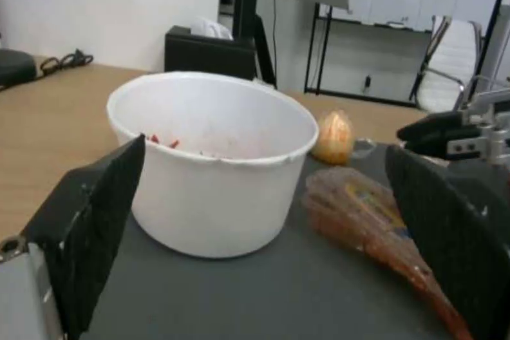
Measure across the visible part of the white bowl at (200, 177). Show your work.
True size ≈ 22.1 cm
Edges: (186, 254), (220, 75)
Size in pixels = √((220 - 186)² + (254 - 75)²) = 182 px
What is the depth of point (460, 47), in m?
2.424
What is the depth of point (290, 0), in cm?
289.0
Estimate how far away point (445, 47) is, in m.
2.384
